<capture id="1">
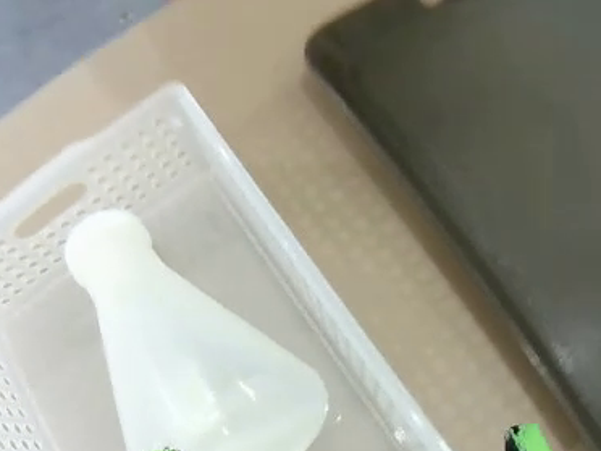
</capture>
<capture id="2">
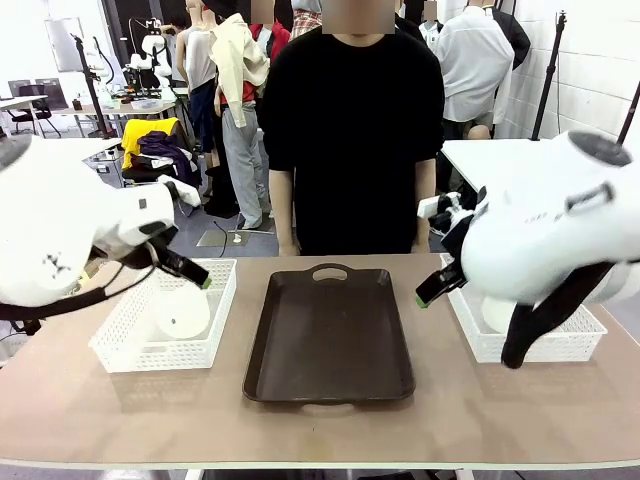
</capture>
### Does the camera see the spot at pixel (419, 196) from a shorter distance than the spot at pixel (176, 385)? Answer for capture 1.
nope

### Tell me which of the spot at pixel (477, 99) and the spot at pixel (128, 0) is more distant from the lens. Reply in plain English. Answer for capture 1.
For the spot at pixel (477, 99) versus the spot at pixel (128, 0), the deeper object is the spot at pixel (128, 0).

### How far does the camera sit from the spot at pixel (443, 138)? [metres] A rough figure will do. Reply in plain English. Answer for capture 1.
The camera depth at the spot at pixel (443, 138) is 0.36m.

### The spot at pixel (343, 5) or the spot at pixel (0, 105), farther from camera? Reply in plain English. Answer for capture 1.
Of the spot at pixel (343, 5) and the spot at pixel (0, 105), the one with the larger depth is the spot at pixel (0, 105).

